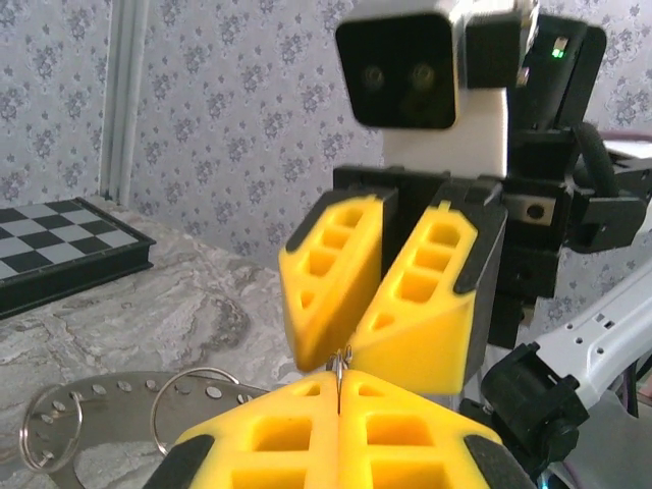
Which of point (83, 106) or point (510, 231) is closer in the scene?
point (510, 231)

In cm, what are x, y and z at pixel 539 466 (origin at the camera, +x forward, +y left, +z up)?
(38.5, -20.3, -21.5)

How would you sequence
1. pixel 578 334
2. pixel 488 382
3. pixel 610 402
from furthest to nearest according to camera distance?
pixel 610 402
pixel 488 382
pixel 578 334

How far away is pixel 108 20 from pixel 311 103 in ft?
1.266

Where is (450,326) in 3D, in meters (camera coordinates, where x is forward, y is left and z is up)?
(0.107, -0.032, -0.022)

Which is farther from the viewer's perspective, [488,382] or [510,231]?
[488,382]

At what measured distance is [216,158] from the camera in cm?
76.7

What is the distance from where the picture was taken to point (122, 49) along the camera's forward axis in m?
0.720

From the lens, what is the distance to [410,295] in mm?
118

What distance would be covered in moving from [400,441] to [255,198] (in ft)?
2.386

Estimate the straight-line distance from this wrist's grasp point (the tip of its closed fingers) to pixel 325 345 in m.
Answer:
0.026

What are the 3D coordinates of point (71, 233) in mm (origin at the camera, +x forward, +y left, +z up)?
(549, 359, 16)

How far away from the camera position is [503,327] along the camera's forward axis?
0.530 ft

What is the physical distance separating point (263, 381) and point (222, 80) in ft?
1.748

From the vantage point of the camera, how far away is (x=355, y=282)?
0.129m

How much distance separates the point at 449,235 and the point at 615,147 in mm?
224

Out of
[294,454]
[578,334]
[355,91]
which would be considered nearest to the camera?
[294,454]

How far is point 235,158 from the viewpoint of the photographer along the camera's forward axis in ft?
2.483

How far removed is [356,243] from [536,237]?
74 millimetres

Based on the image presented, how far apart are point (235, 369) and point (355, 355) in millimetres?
402

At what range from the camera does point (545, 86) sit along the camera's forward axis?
0.634ft

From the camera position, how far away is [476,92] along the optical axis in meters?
0.142

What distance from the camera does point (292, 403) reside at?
7.4cm

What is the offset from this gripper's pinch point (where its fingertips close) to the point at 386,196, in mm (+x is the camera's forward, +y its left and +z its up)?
(57, -20, 53)

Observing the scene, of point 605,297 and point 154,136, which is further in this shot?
point 154,136

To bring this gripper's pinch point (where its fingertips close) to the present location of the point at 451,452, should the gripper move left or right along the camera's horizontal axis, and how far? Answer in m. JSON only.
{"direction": "right", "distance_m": 0.017}

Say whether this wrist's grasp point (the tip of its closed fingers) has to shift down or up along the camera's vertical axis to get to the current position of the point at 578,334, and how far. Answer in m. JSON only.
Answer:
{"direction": "down", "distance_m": 0.050}
